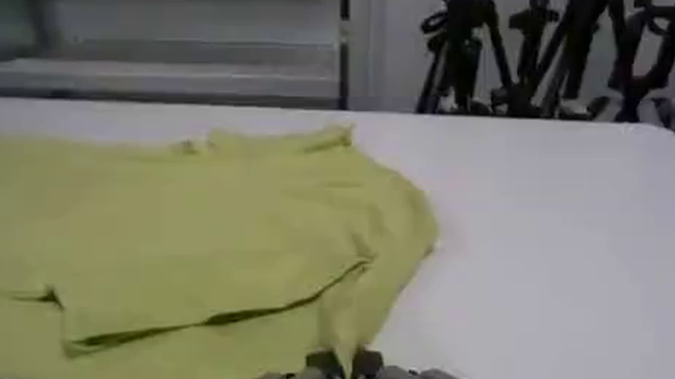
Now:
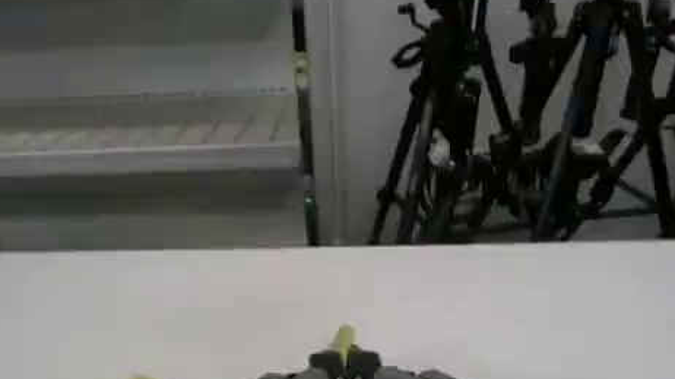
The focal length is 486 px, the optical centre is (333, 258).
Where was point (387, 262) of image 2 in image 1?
[382, 119]
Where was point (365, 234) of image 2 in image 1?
hidden
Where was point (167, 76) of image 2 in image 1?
[235, 28]
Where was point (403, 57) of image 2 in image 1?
[430, 24]
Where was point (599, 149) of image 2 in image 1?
[586, 111]
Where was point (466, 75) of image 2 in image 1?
[473, 35]
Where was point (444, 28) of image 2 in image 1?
out of view
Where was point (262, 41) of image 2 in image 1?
[315, 4]
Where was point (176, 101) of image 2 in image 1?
[241, 48]
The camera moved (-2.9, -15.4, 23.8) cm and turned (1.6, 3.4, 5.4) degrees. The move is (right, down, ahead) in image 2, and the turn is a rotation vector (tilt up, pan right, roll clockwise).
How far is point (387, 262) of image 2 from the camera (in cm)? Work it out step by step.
Same point in image 1: (382, 119)
Lens distortion: small
Corrected for the turn = (382, 119) rotated by (-1.6, -3.4, -5.4) degrees = (340, 131)
Disparity in y = 131 - 262 = -131 px
Pixels from centre = 131 - 258 = -127 px
Depth = (focal length · move down - pixels from centre · move ahead) / disparity = (486 · (-15.4) - (-127) · 23.8) / (-131) = (-7484.4 - (-3022.6)) / (-131) = -4461.8 / (-131) = 34.1 cm
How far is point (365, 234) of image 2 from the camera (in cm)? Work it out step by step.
Same point in image 1: hidden, so can't triangulate
Depth ≈ 134.1 cm
